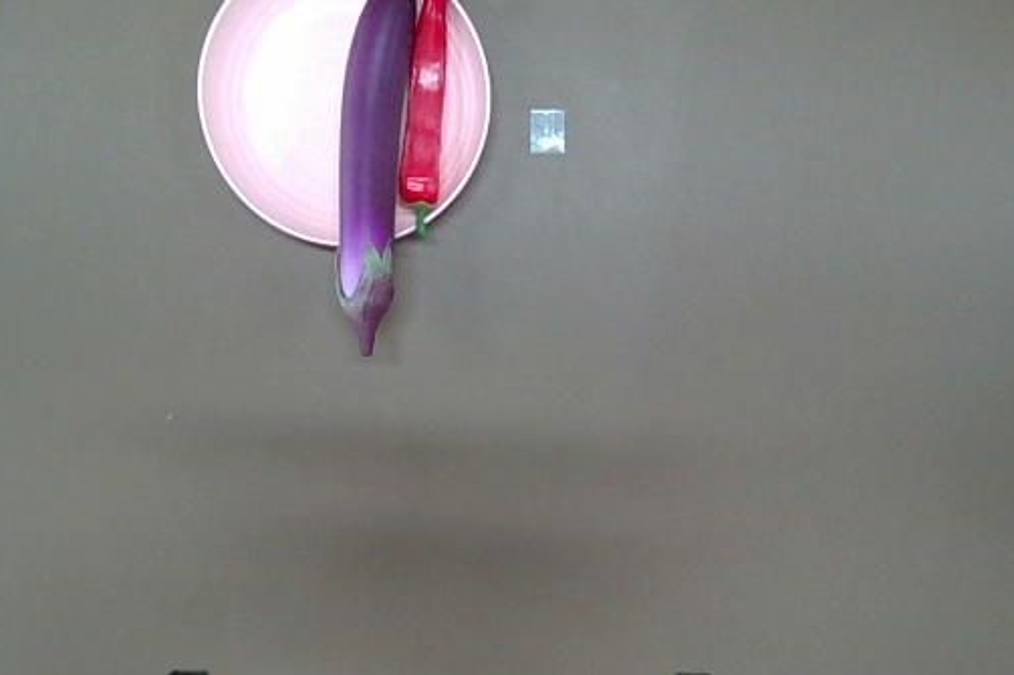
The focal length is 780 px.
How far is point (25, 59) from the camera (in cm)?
53.8
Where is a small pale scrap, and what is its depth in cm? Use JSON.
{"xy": [543, 119], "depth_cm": 55.0}
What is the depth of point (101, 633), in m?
0.610
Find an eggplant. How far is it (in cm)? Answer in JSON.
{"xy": [377, 65], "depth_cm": 49.3}
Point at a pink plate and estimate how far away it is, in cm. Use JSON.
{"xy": [271, 79], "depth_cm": 53.9}
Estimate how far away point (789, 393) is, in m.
0.584
